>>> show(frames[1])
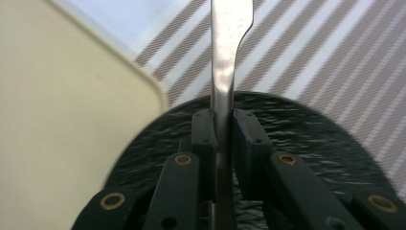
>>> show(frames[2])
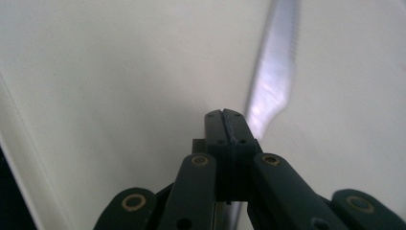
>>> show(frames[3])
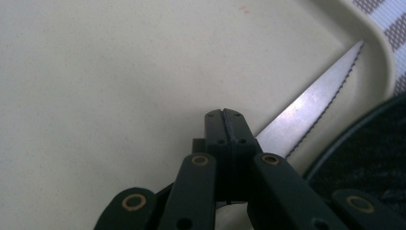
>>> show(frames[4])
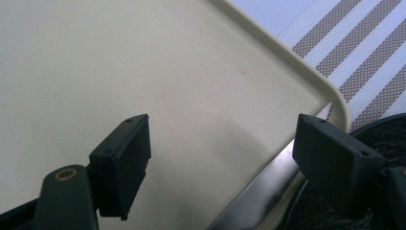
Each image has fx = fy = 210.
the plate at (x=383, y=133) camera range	12.3 cm
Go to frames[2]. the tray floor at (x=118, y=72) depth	14.1 cm
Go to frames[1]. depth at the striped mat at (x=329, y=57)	18.0 cm
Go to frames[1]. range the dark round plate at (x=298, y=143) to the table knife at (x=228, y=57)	9.3 cm
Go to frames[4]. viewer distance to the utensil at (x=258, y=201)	13.5 cm
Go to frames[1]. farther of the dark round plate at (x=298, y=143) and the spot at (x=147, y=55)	the spot at (x=147, y=55)
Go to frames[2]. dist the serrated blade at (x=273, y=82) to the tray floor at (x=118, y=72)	10.1 cm
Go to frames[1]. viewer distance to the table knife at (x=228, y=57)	9.5 cm
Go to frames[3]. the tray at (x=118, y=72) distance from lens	11.9 cm
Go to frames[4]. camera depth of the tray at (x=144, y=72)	15.9 cm
